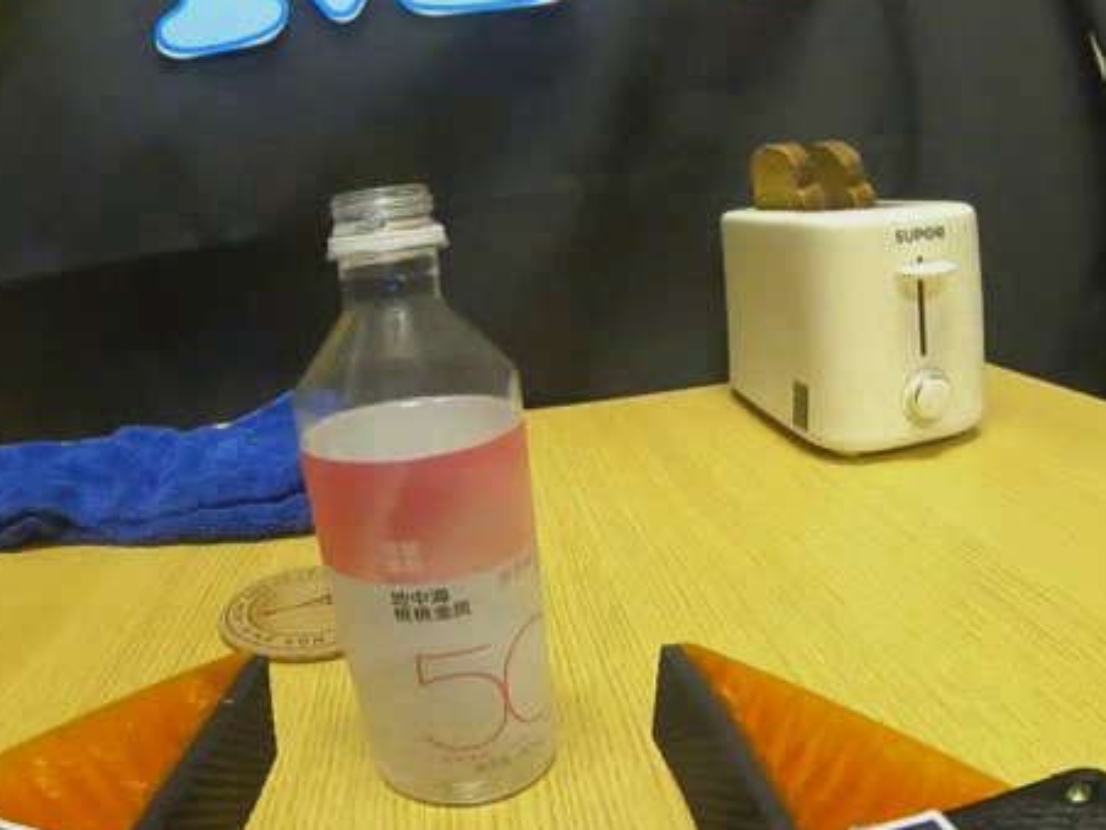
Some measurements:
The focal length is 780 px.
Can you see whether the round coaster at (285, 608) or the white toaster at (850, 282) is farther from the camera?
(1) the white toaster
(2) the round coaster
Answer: 1
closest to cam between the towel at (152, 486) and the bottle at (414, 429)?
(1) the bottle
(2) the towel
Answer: 1
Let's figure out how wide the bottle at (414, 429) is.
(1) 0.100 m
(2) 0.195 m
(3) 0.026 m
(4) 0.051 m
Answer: 4
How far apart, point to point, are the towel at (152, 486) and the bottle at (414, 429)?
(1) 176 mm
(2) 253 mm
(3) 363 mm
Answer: 3
